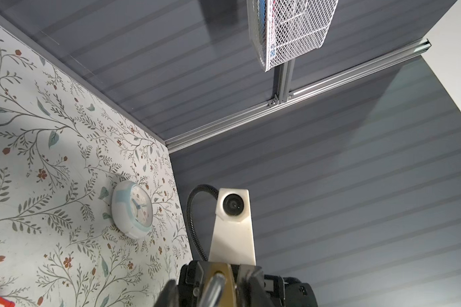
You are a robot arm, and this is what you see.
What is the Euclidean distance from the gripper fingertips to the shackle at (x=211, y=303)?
about 0.006 m

